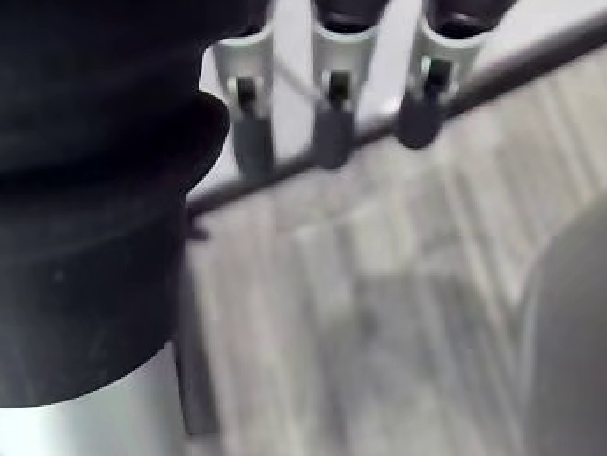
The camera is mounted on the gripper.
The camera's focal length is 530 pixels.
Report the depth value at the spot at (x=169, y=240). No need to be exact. around 7 centimeters
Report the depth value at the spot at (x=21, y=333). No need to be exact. around 6 centimeters
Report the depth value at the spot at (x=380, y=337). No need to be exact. around 61 centimeters
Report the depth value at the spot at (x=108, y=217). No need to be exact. around 6 centimeters
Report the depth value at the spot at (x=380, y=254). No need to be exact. around 63 centimeters
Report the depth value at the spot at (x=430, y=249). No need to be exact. around 60 centimeters
